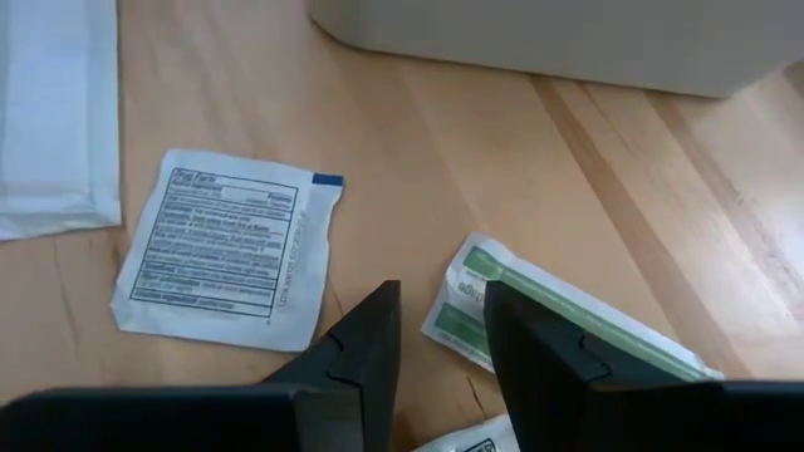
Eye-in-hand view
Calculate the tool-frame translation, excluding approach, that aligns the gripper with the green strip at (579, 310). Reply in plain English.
37 mm to the right and 7 mm down, roughly.

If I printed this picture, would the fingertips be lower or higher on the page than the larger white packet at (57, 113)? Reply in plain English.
The fingertips are lower in the picture.

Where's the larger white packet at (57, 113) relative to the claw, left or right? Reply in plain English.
Left!

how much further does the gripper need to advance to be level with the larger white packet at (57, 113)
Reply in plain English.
About 8 mm, forward only.

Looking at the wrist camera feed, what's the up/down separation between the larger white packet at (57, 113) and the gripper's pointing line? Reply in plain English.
Move 47 mm up.

